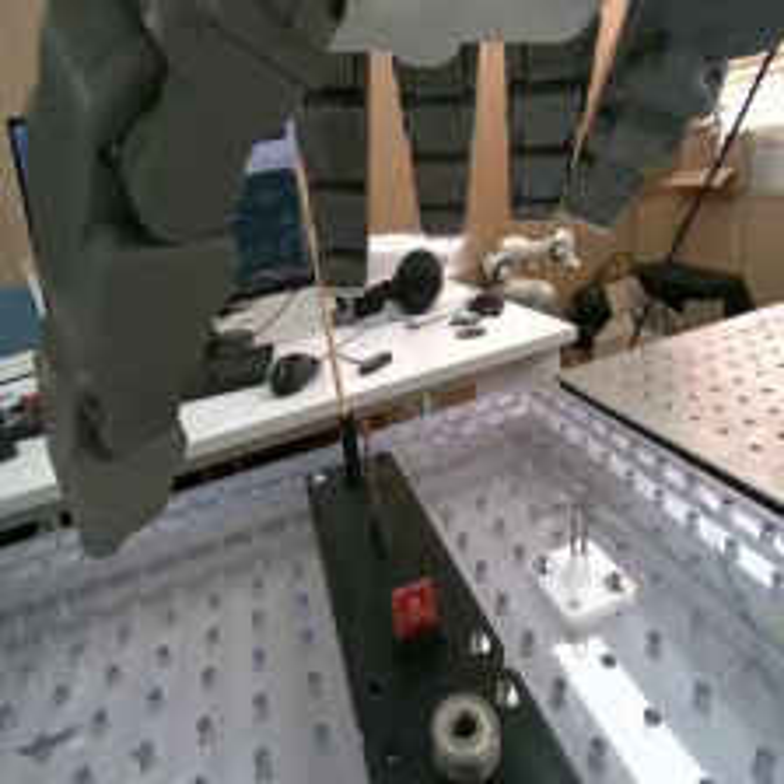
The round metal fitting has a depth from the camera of 0.173m.
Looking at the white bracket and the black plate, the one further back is the black plate.
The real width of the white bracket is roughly 0.038m.
